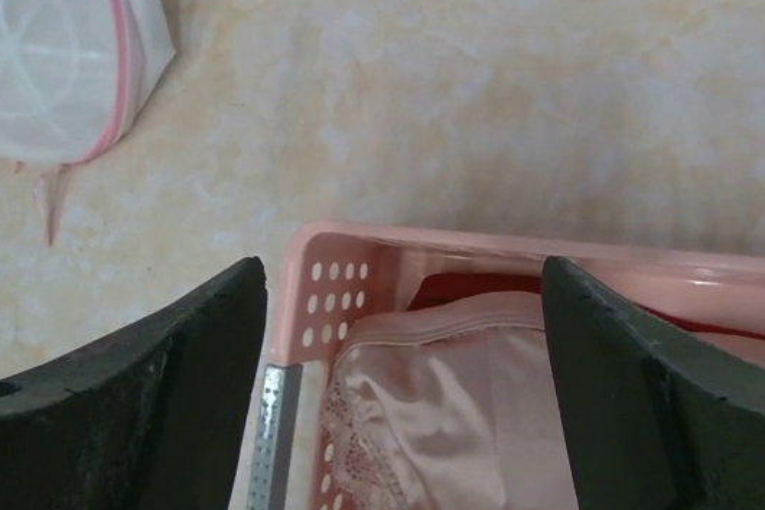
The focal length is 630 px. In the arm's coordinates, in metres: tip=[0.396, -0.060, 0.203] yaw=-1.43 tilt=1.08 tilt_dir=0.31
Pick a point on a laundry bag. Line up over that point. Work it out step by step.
Laundry bag: pixel (57, 48)
Where the gripper would land: (516, 284)
Offset right in the image: about -0.275 m
Offset up in the image: about 0.145 m
Image right, in the arm's axes = (cos(yaw), sin(yaw)) = (cos(-1.43), sin(-1.43)) = (0.140, -0.990)
Image up, in the arm's axes = (-sin(yaw), cos(yaw)) = (0.990, 0.140)
Move = offset right * image right + offset up * image up = -0.275 * (0.140, -0.990) + 0.145 * (0.990, 0.140) = (0.105, 0.293) m
Goal = tip + move = (0.396, -0.060) + (0.105, 0.293) = (0.501, 0.233) m
Length of the move = sqrt(0.105^2 + 0.293^2) = 0.311 m
Lined up before moving (within 0.02 m)? 0.311 >= 0.02, so no
